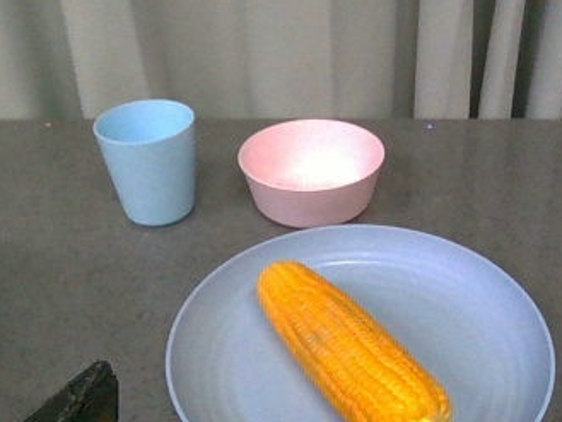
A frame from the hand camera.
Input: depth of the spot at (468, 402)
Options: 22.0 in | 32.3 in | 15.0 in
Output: 15.0 in
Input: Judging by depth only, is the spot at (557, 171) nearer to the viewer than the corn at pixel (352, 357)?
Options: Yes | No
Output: No
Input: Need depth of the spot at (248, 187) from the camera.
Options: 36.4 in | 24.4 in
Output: 24.4 in
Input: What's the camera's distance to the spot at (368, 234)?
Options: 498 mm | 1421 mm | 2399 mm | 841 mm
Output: 498 mm
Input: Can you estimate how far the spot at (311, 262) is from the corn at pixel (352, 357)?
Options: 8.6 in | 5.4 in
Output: 5.4 in
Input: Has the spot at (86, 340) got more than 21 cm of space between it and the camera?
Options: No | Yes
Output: Yes
